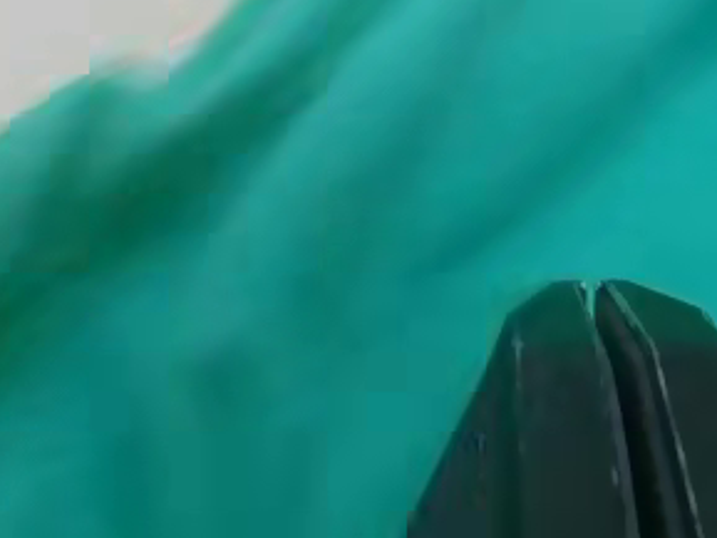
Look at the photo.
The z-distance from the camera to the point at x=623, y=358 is 7 centimeters.
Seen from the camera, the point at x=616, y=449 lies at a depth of 7 centimeters.
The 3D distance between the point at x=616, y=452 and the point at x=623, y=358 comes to 1 centimeter.
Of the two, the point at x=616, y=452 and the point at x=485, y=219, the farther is the point at x=485, y=219.
